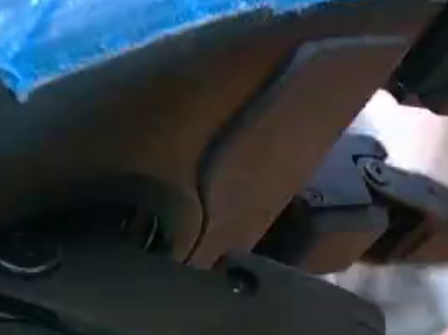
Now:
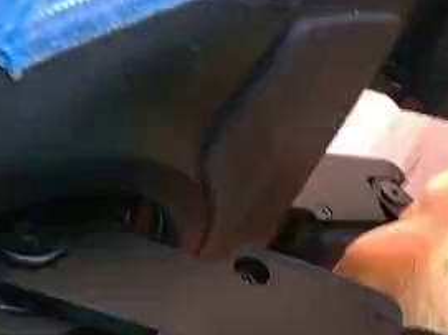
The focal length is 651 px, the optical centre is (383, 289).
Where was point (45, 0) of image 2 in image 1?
moved
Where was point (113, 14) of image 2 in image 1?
moved
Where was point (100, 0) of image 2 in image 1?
moved
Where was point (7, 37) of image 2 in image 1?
moved
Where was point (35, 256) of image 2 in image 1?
on the gripper
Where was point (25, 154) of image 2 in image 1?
on the gripper
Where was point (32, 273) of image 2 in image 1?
on the gripper
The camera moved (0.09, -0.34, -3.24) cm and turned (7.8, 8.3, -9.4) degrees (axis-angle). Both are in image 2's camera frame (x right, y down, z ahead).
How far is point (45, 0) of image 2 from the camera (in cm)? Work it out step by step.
Match in image 1: it moved, so can't triangulate
Depth ≈ 5.1 cm
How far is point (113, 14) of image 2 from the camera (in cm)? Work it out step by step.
Match in image 1: it moved, so can't triangulate
Depth ≈ 5.2 cm
